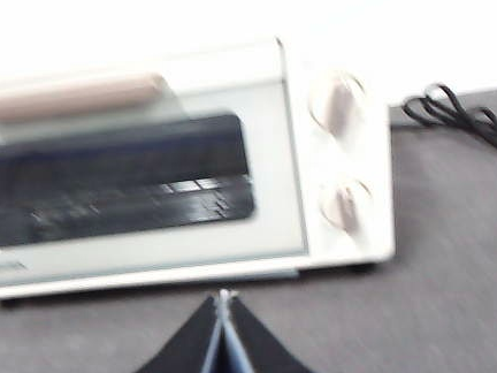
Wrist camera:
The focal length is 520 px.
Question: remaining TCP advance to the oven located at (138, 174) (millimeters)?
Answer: ~252 millimeters

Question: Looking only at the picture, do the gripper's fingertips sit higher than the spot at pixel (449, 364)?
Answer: yes

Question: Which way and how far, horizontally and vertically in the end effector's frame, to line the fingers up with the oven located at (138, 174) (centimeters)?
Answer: left: 6.5 centimeters, then down: 4.4 centimeters

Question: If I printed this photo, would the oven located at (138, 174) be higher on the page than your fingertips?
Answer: yes

